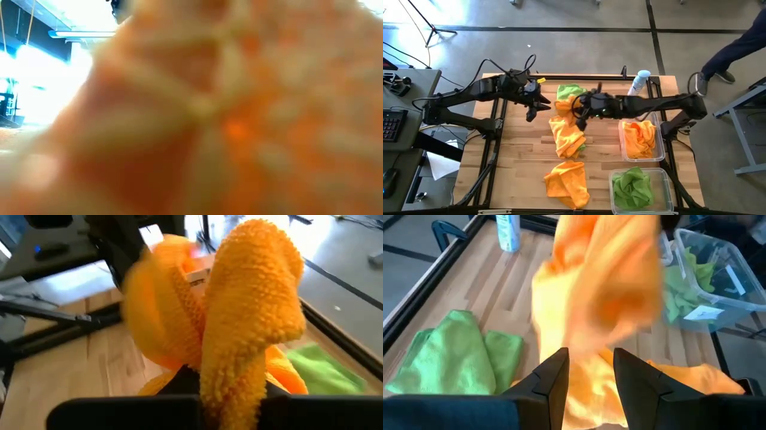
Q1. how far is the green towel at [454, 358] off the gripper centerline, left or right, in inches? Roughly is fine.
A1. Just about 9 inches left.

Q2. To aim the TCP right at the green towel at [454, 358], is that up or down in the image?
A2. It has to go down to point at the green towel at [454, 358].

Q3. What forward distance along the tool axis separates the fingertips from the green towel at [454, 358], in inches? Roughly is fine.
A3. The green towel at [454, 358]: 8 inches.

